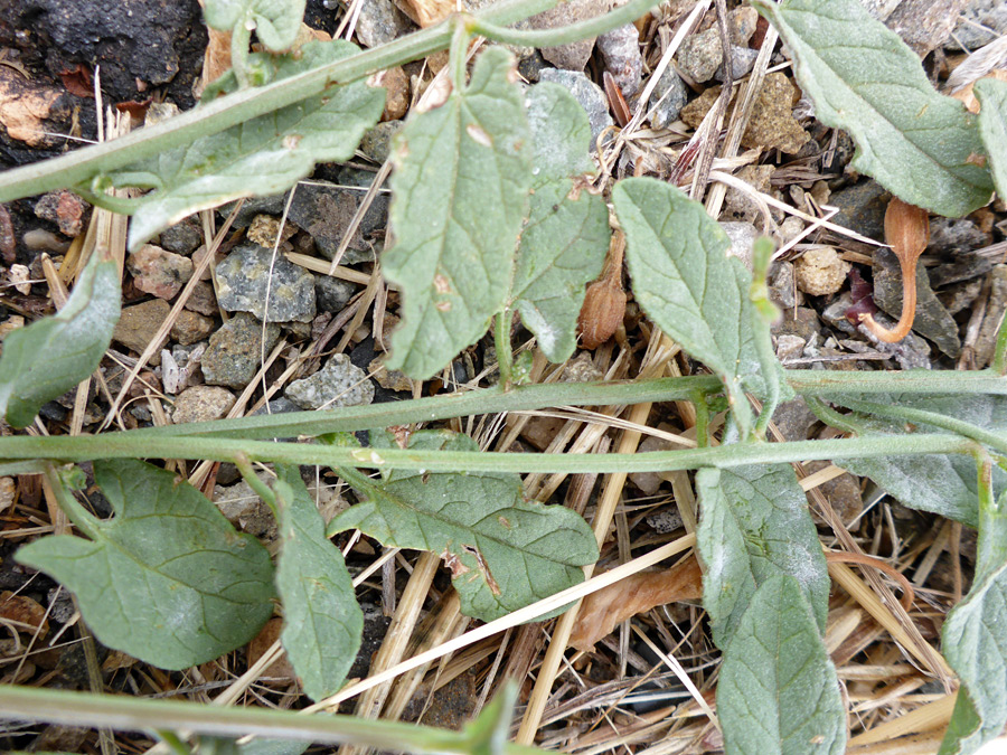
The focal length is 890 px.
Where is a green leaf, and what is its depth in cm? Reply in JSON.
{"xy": [458, 215], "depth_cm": 7.1}
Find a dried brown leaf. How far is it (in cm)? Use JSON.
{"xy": [633, 600], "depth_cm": 9.6}
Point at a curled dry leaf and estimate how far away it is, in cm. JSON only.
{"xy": [907, 255], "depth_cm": 9.7}
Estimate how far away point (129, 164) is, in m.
0.077
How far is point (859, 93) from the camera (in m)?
0.088
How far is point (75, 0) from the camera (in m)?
0.085
